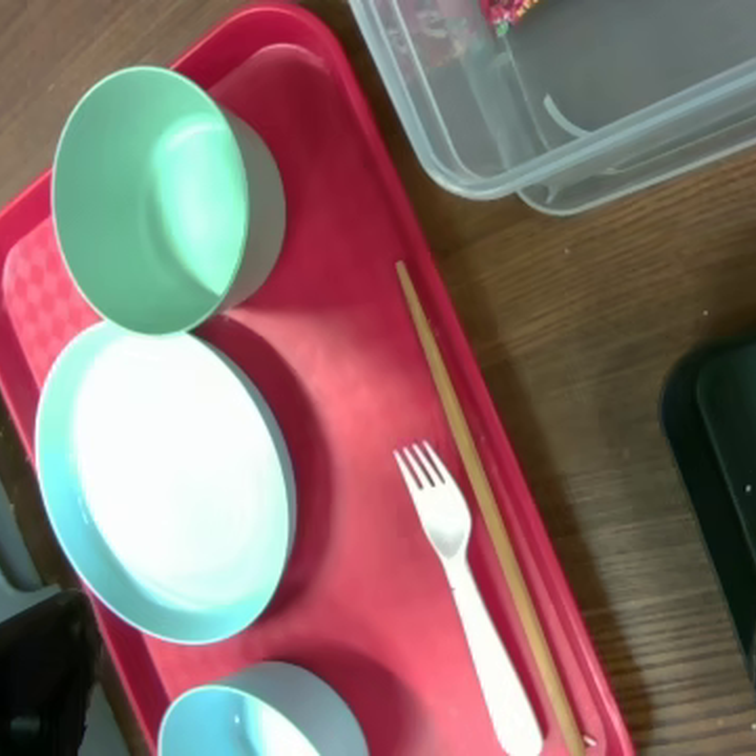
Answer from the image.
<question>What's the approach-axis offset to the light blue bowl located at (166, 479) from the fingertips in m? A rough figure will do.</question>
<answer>approximately 0.25 meters</answer>
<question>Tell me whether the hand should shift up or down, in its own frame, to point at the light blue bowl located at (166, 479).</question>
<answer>down</answer>
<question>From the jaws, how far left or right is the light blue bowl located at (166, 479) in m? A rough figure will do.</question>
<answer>0.15 meters left</answer>
